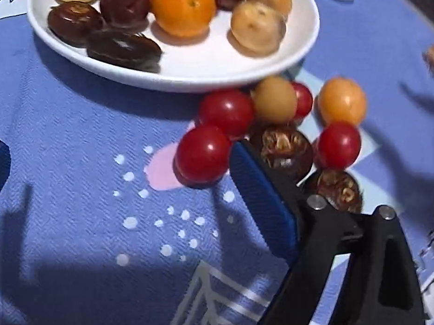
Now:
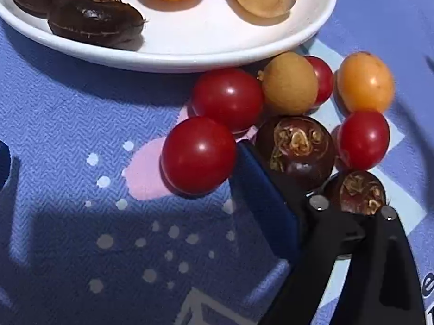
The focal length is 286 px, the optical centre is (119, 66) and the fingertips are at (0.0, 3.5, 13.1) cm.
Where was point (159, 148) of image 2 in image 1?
[173, 151]
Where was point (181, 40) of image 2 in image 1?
[191, 68]
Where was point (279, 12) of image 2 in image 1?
[269, 47]
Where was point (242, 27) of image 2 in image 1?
[238, 58]
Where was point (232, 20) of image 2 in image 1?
[231, 53]
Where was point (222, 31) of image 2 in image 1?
[223, 61]
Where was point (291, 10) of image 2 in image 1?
[279, 44]
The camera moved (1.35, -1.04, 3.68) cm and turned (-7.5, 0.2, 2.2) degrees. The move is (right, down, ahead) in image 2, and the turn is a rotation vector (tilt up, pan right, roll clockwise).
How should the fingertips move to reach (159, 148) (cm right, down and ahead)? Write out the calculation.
Match in image 1: (173, 151)
Lens distortion: small
Corrected for the turn = (173, 151) rotated by (7.5, -0.2, -2.2) degrees = (173, 110)
Disparity in y = 110 - 148 = -38 px
Pixels from centre = 110 - 66 = 44 px
Depth = (focal length * move down - pixels from centre * move ahead) / disparity = (286 * (-1.04) - 44 * 3.68) / (-38) = (-297.44 - 161.92) / (-38) = -459.36 / (-38) = 12.1 cm
Right of the camera ≈ 1.8 cm
Down from the camera ≈ 3.6 cm
From the fingertips = (right, down, depth) - fingertips = (1.8, 3.6, 12.1) - (0.0, 3.5, 13.1) = (1.8, 0.1, -1.0) cm
Would the fingertips close on that exact spot? yes
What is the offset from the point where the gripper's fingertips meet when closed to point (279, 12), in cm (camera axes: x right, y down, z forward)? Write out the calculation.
Match in image 1: (269, 47)
Lens distortion: too large to triangulate
Estimated depth ≈ 14.3 cm
Right of the camera ≈ 9.2 cm
Down from the camera ≈ -3.1 cm
From the fingertips = (right, down, depth) - fingertips = (9.2, -3.1, 14.3) - (0.0, 3.5, 13.1) = (9.2, -6.6, 1.2) cm
Would the fingertips close on that exact spot? no
